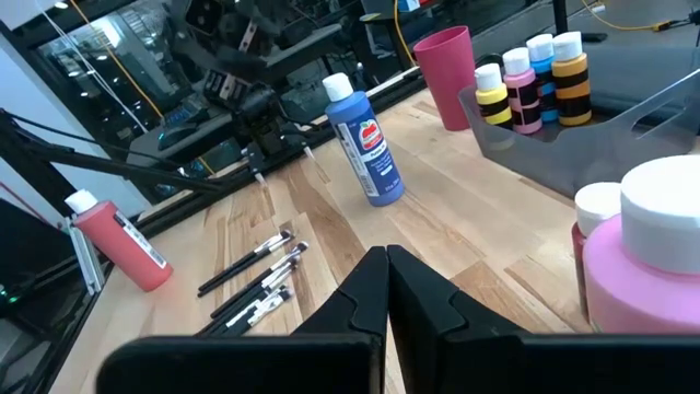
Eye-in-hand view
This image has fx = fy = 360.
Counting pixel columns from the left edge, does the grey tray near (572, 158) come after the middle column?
Yes.
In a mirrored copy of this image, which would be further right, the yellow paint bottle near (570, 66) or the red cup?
The red cup.
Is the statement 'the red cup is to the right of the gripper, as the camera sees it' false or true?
True.
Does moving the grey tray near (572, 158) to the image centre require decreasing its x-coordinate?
Yes.
